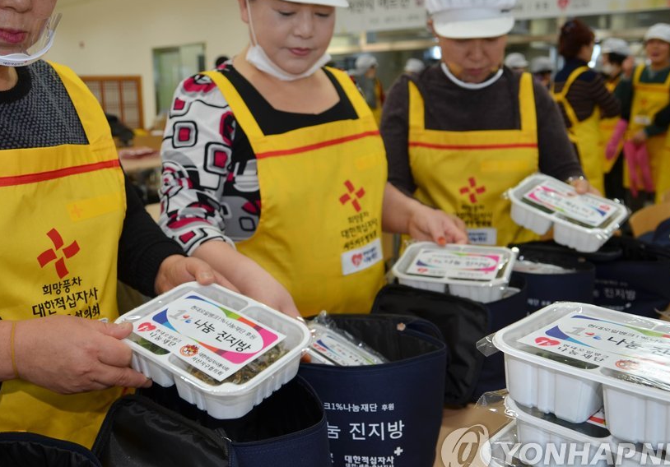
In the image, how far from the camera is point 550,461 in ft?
2.58

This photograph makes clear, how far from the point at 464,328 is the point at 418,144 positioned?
3.10 ft

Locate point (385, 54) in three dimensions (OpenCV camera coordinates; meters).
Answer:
(0.69, -2.43, 8.57)

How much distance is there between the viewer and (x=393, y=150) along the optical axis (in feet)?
7.01

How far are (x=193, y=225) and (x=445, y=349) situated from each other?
2.00ft

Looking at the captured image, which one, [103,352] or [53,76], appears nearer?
[103,352]

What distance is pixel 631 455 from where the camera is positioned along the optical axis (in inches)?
27.8

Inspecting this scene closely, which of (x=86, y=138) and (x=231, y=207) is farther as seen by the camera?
(x=231, y=207)

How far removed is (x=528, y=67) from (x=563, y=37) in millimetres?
3344

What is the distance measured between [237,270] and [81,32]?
14057 millimetres

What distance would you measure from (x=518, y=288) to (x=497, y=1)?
1008 millimetres

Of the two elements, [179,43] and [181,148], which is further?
[179,43]

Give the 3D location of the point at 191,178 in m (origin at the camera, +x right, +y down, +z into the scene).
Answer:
(-0.32, -0.13, 1.42)

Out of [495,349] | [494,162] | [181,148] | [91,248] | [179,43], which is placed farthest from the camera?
[179,43]

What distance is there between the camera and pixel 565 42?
416cm

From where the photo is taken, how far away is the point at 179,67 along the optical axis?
38.1 feet

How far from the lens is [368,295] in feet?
5.43

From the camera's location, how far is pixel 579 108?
4500 millimetres

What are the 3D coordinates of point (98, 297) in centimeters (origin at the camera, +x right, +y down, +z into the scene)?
(-42, 11, 114)

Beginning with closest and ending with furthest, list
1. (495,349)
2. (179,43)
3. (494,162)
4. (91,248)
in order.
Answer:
1. (495,349)
2. (91,248)
3. (494,162)
4. (179,43)

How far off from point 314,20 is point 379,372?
3.03 feet

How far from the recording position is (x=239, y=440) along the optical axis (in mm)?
1029

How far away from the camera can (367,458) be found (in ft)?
3.40
